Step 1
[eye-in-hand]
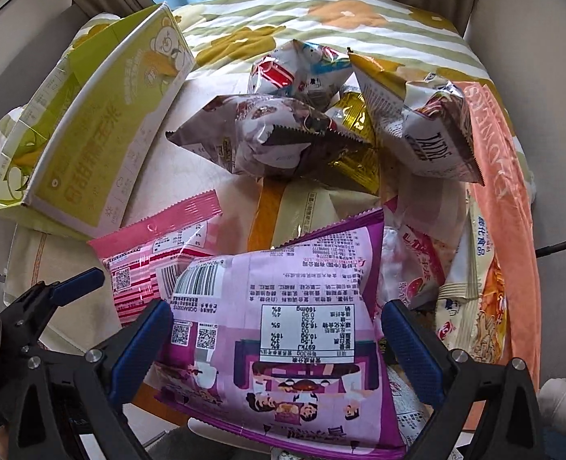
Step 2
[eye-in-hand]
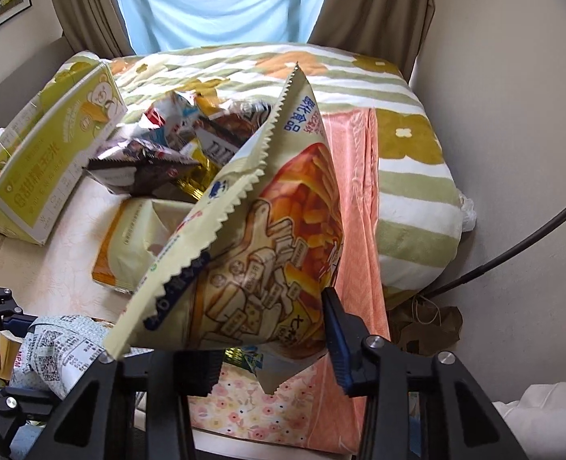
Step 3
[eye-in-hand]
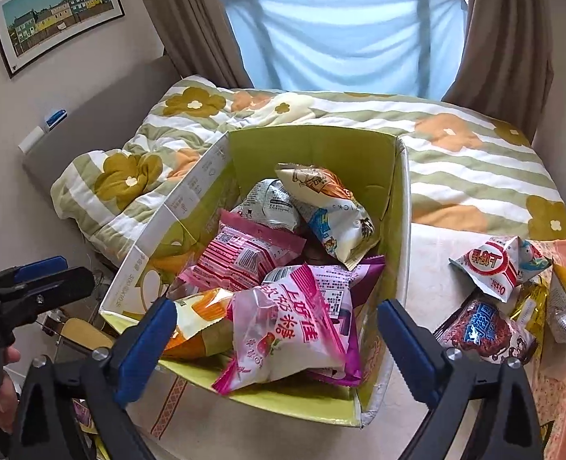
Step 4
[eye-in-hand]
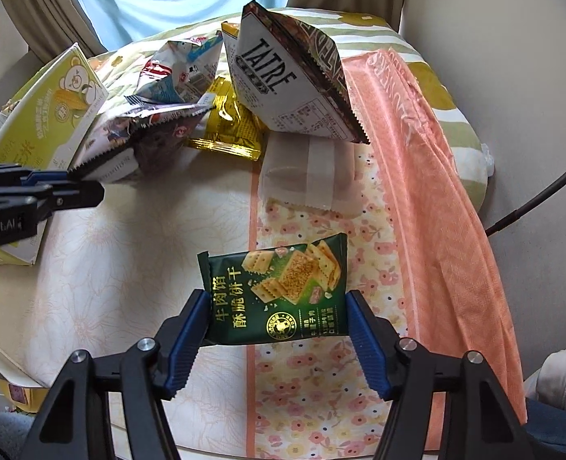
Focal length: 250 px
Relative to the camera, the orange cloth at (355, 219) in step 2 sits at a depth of 21.5 centimetres.
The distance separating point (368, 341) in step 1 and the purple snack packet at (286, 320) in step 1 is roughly 3.4 centimetres.
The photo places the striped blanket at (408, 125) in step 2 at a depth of 64.1 centimetres.
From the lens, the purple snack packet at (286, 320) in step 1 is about 9.3 centimetres away.
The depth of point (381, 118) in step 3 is 89.9 centimetres.
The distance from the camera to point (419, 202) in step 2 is 49.8 centimetres.
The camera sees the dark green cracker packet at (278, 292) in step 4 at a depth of 11.7 centimetres.
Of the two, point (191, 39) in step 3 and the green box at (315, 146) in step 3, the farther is point (191, 39) in step 3.
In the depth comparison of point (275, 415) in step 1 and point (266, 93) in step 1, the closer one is point (275, 415) in step 1.
